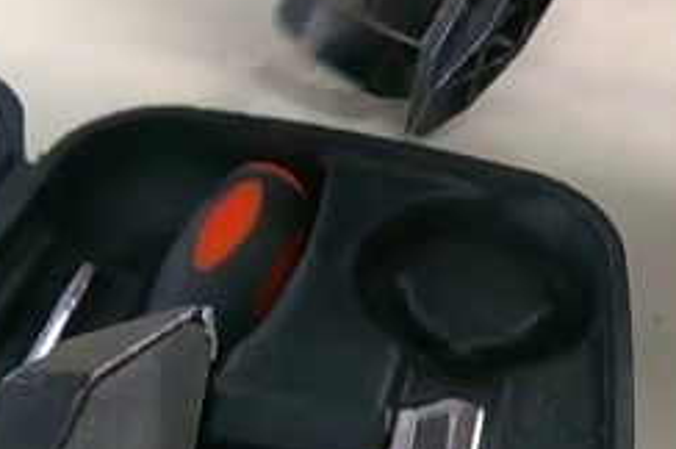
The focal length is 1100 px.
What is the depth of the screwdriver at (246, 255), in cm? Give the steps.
Real span ≈ 2.6 cm
Endpoints: (187, 226), (289, 276)
Span in pixels = √((289 - 187)² + (276 - 226)²) = 114 px
Depth = focal length · real span / span in pixels = 1100 · 2.6 / 114 = 25.1 cm
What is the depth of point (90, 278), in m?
0.25
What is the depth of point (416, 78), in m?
0.29
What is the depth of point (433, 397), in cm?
22.9
